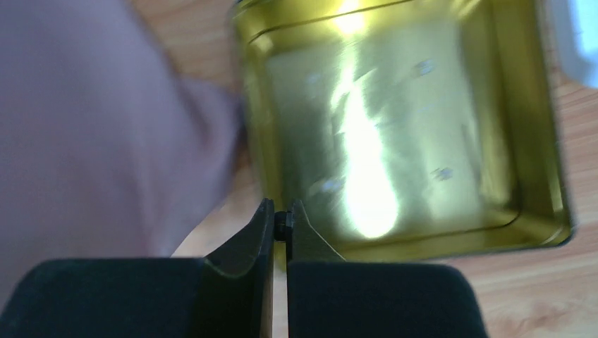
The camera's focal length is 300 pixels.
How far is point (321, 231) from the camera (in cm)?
22.7
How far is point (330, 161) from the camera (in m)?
0.23
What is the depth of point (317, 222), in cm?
22.7
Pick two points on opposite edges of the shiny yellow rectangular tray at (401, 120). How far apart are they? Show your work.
Real size ≈ 16.8 cm
Edge pixels: (249, 137), (551, 108)
Size in the image = √((551 - 249)² + (137 - 108)²) = 303 px
